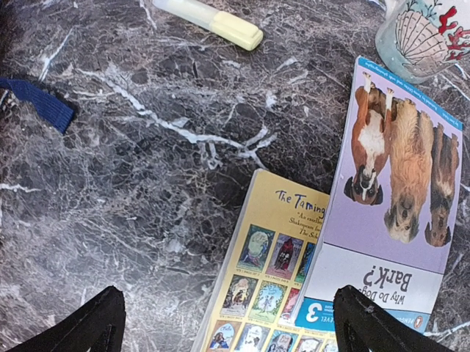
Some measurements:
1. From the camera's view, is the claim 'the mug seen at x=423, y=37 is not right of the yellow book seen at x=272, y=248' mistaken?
yes
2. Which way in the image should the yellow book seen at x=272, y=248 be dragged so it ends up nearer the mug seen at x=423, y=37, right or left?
right
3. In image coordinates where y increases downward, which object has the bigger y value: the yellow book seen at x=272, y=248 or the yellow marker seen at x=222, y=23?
the yellow book
